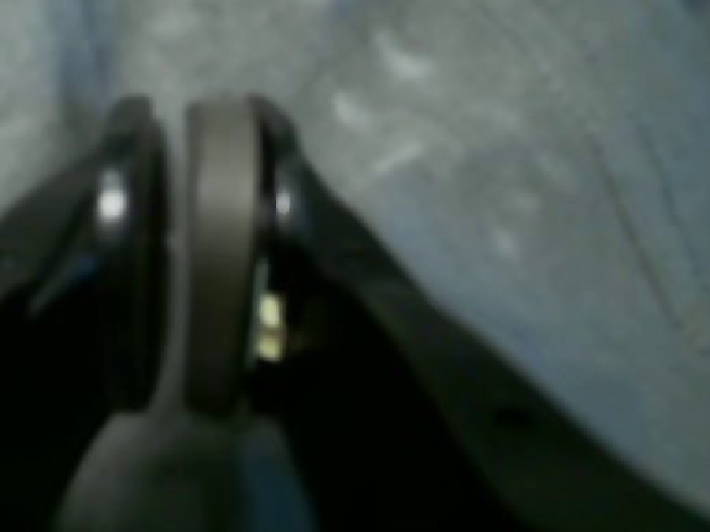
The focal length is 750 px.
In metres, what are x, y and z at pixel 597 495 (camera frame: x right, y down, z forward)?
(0.017, 0.017, 0.063)

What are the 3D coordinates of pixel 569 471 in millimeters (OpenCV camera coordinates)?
(16, 16, 65)

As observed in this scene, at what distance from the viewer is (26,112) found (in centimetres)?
11.7

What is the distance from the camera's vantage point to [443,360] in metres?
0.07

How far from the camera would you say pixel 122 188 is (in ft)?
0.29

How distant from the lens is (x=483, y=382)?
2.88 inches

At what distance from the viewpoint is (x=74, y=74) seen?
0.12 m

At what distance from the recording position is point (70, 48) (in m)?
0.12

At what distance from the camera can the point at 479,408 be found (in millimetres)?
70

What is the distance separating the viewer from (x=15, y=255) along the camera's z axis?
0.08 meters

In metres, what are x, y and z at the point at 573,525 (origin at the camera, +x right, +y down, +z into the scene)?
(0.015, 0.018, 0.060)

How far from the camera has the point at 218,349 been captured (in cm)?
9.8
